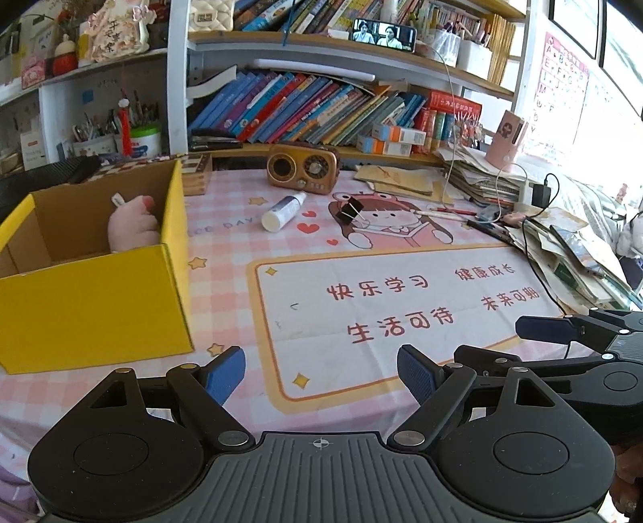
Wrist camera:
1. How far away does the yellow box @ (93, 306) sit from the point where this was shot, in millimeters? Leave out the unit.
179
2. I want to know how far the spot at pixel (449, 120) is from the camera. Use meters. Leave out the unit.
0.812
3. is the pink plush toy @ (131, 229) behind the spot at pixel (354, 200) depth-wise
No
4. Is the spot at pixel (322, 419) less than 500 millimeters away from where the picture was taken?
Yes
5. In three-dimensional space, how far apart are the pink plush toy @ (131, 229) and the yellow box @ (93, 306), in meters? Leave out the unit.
0.143
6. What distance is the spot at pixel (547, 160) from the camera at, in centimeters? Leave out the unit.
115.9
